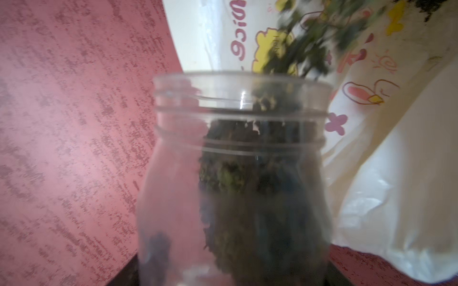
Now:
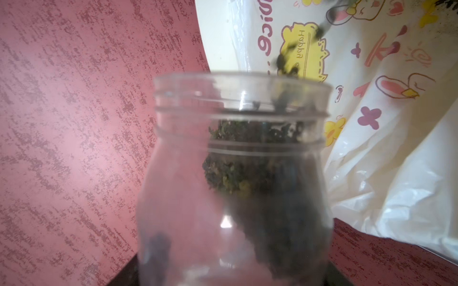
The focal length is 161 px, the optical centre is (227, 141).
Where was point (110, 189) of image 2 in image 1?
[89, 196]
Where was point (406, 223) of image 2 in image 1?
[359, 232]
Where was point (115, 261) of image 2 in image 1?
[95, 271]
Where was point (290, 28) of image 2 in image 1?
[264, 33]
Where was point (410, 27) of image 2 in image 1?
[376, 35]
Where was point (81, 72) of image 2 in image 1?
[55, 75]
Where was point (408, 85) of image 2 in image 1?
[374, 91]
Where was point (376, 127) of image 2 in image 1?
[342, 133]
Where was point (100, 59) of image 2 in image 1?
[77, 61]
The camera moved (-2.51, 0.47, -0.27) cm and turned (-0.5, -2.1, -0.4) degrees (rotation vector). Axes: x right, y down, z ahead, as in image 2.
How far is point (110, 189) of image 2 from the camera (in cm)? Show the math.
In image 1: (89, 196)
Lens distortion: small
With the camera's turn undone = (89, 196) rotated by (0.5, 2.1, 0.4) degrees = (99, 192)
Parallax in x = 99 − 110 = -11 px
Pixels from centre = 99 − 227 = -128 px
Depth = (focal length × move right − pixels from centre × move ahead) ÷ parallax = (161 × (-2.51) − (-128) × (-0.27)) ÷ (-11) = (-404.11 − 34.56) ÷ (-11) = -438.67 ÷ (-11) = 39.9 cm
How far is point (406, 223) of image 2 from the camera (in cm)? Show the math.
In image 1: (359, 232)
Lens distortion: small, but non-square pixels can throw off triangulation
Depth by eye ≈ 9.2 cm
